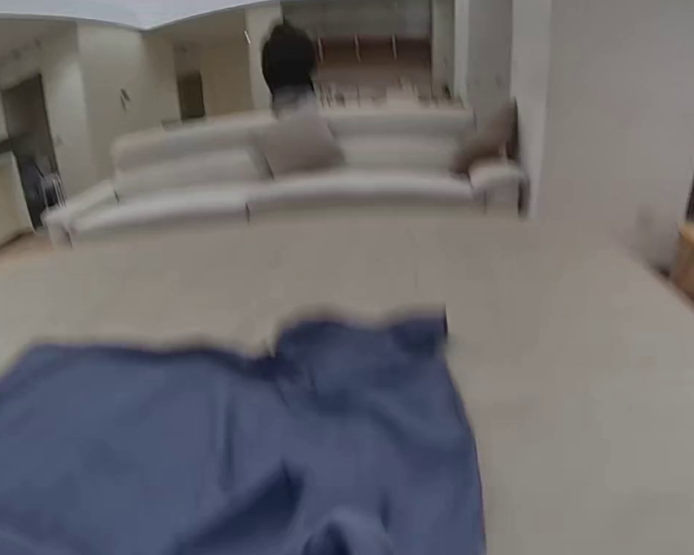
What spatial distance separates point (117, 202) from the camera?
2.593 metres

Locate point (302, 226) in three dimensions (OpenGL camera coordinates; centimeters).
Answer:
(-10.6, 12.5, -102.2)

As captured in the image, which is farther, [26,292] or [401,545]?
[26,292]

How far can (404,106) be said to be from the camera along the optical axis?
2.466 metres

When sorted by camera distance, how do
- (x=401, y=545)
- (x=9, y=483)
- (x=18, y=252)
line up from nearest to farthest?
(x=401, y=545)
(x=9, y=483)
(x=18, y=252)

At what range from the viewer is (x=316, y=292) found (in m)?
0.656

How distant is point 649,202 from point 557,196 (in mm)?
479

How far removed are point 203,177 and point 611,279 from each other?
7.835ft

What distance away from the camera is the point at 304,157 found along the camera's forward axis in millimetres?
2387

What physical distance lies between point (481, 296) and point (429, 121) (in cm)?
204.3

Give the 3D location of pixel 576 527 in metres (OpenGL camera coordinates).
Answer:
(0.182, -0.185, -0.252)

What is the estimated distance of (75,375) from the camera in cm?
47.5

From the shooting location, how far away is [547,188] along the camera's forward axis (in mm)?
1722

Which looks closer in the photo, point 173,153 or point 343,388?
point 343,388

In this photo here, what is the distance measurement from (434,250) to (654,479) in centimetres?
58.5

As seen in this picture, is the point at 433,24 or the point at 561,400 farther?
the point at 433,24

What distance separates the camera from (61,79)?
4085 mm

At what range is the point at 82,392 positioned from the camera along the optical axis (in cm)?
44.4

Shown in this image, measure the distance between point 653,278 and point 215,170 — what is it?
7.874 feet

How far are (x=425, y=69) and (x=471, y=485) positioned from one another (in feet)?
19.345

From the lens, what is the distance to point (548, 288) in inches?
25.16

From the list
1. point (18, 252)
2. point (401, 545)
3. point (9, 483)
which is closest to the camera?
point (401, 545)

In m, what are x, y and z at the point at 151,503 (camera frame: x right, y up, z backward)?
(-0.171, -0.180, -0.295)
